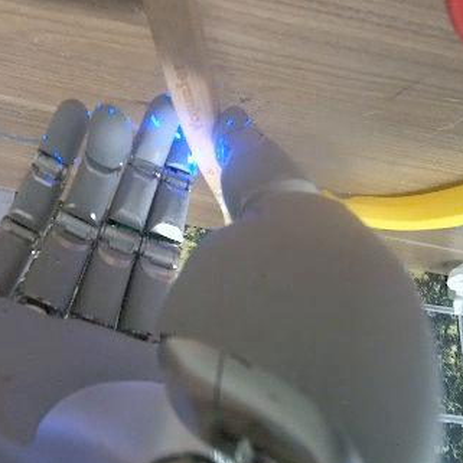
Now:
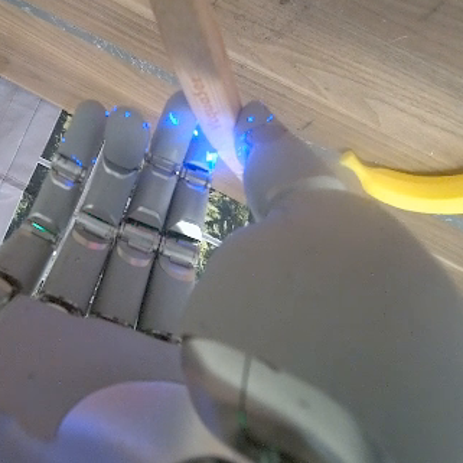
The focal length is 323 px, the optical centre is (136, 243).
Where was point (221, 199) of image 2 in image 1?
[198, 232]
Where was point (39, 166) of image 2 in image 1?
hidden
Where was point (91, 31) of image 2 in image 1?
[38, 136]
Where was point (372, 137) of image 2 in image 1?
[344, 177]
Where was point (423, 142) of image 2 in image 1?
[394, 175]
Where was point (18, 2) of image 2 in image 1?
out of view
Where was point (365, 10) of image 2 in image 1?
[330, 99]
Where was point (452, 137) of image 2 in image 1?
[421, 170]
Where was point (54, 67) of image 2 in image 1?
[0, 164]
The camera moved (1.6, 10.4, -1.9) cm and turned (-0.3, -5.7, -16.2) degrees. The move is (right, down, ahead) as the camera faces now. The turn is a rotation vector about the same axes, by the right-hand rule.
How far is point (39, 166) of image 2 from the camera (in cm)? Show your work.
In image 1: hidden, so can't triangulate
Depth by eye: about 66.1 cm
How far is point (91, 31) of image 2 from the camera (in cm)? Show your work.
In image 1: (38, 136)
Lens distortion: small, but non-square pixels can throw off triangulation
Depth by eye: about 39.9 cm
